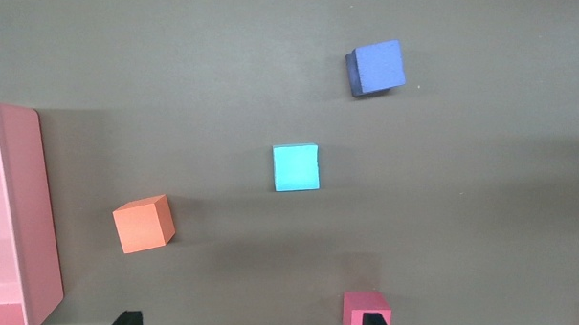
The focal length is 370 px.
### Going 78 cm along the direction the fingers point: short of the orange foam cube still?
nope

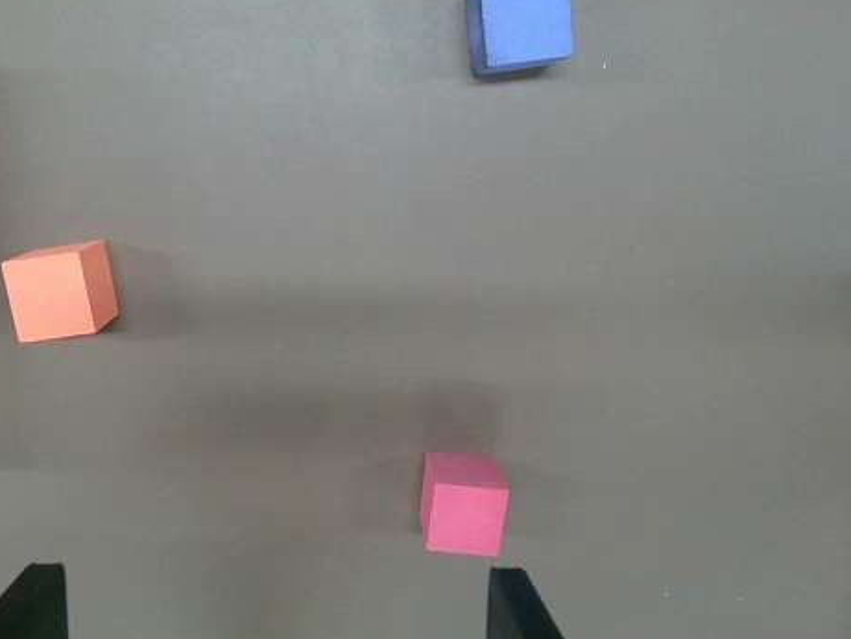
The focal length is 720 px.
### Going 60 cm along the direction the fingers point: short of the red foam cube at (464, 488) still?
nope

